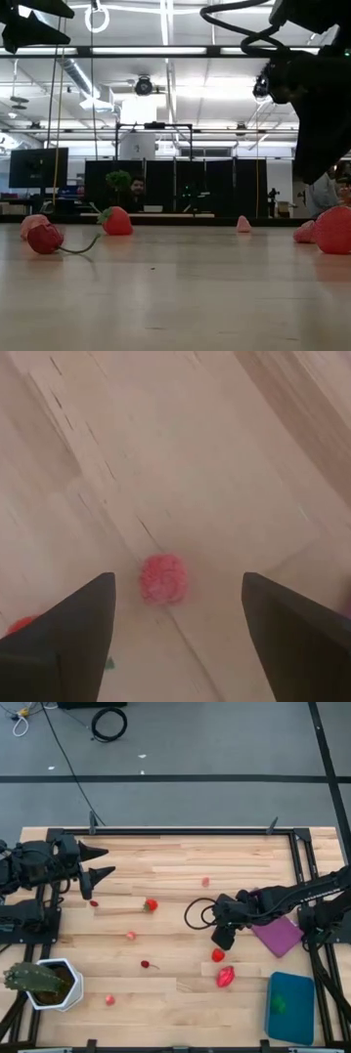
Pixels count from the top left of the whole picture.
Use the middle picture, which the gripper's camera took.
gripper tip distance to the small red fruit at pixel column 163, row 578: 6.8 centimeters
